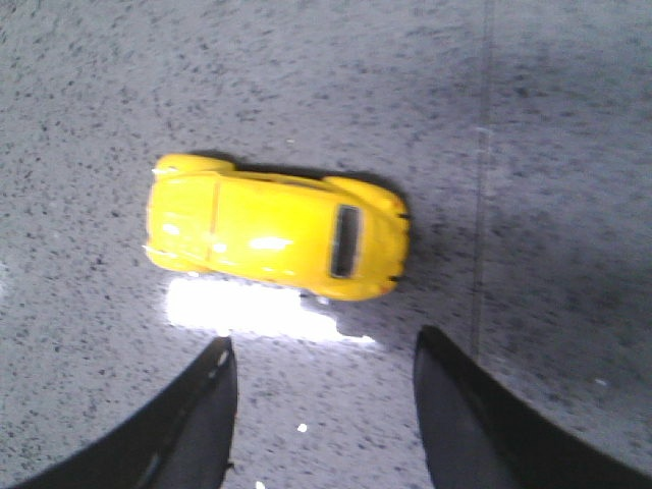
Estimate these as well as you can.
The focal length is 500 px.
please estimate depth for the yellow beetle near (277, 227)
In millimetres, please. 180
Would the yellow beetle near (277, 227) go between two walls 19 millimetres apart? No
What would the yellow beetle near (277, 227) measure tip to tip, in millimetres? 105
